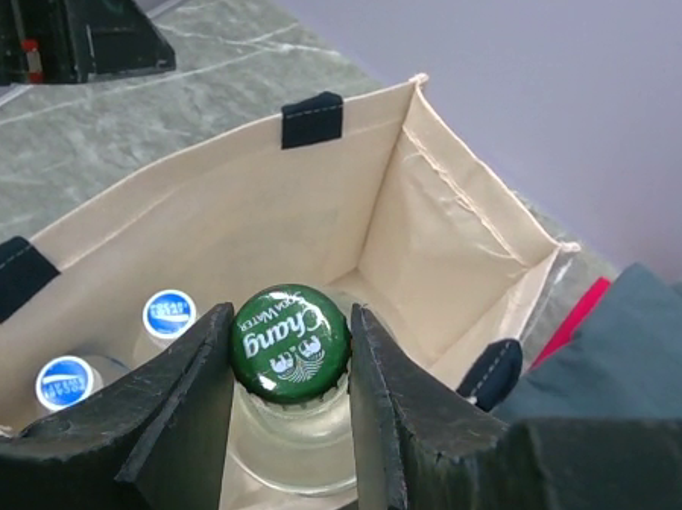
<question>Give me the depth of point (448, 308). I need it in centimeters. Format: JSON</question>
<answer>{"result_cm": 44.7}</answer>
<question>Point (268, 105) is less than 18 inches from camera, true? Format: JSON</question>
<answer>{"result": false}</answer>
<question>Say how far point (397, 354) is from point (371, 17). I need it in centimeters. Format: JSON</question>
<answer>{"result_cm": 61.6}</answer>
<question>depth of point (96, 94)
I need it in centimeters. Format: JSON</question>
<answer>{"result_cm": 64.5}</answer>
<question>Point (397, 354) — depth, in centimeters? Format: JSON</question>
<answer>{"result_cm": 11.2}</answer>
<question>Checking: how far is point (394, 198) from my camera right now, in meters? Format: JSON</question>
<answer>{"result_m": 0.434}</answer>
